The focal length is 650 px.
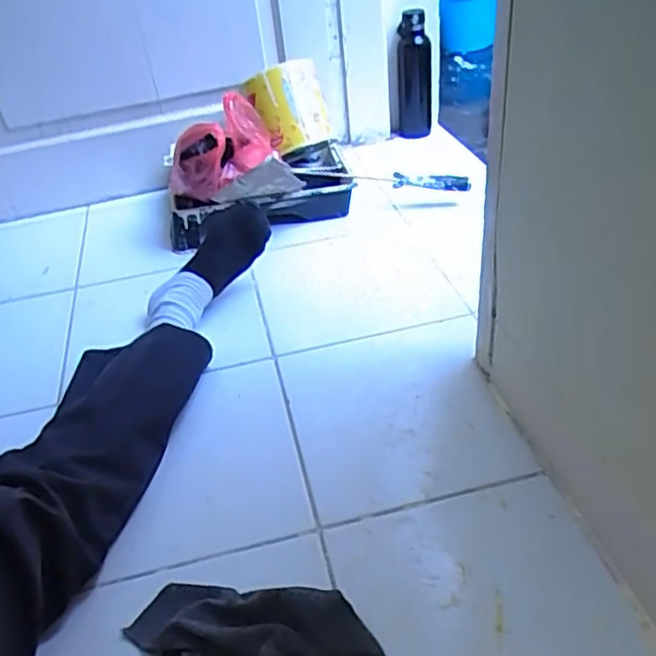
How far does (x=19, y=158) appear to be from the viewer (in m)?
1.267

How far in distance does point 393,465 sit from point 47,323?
0.657m

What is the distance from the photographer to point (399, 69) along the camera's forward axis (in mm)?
1538

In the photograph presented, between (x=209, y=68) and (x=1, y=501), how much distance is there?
98.4 centimetres

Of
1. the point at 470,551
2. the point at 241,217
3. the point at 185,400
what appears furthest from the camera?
the point at 241,217

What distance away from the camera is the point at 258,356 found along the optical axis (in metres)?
0.910

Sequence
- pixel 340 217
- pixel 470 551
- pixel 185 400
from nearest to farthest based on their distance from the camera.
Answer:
pixel 470 551, pixel 185 400, pixel 340 217

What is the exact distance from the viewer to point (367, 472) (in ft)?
2.395

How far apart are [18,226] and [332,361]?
807 millimetres

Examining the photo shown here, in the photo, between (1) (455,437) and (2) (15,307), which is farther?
(2) (15,307)

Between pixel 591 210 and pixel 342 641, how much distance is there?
0.422 meters

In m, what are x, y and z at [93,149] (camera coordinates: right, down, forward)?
(-0.473, -0.360, 1.304)

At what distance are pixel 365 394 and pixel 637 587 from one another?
0.367 meters

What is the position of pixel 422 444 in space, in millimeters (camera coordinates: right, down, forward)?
(111, 137, 762)

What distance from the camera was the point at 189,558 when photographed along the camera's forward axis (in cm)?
67.0

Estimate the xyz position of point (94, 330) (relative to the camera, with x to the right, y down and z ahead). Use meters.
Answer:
(-0.383, 0.004, 1.061)

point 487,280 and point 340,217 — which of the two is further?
point 340,217

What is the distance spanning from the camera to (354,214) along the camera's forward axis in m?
1.240

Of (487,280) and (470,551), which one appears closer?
(470,551)

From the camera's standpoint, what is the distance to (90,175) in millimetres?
1321

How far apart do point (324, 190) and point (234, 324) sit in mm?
346

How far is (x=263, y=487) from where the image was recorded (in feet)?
2.450

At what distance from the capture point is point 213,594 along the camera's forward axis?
0.610m
